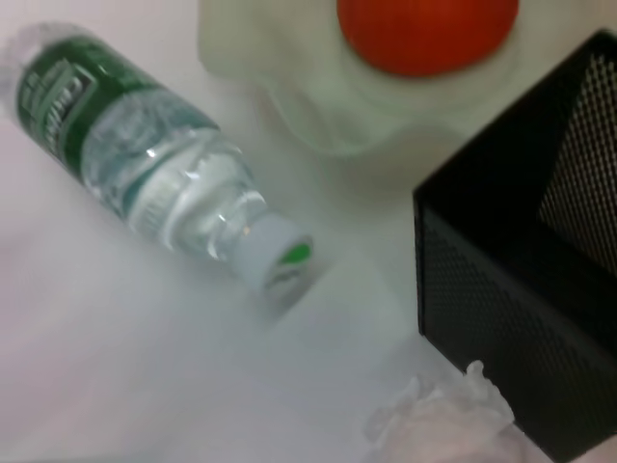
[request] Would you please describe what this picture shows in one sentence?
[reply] A clear plastic bottle with a green label lies on a white surface beside a pale green wavy-edged plate holding a round red item, a black mesh container and a crumpled whitish object.
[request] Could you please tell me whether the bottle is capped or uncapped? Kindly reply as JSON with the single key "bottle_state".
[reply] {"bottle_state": "capped"}
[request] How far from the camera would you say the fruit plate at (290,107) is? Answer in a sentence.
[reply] It's about 26 centimeters away.
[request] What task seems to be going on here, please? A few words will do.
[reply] Possibly tidying items on a table
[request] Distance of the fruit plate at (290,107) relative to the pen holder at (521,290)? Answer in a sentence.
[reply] That's roughly 16 centimeters.
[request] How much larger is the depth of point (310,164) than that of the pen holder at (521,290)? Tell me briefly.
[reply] 15 centimeters.
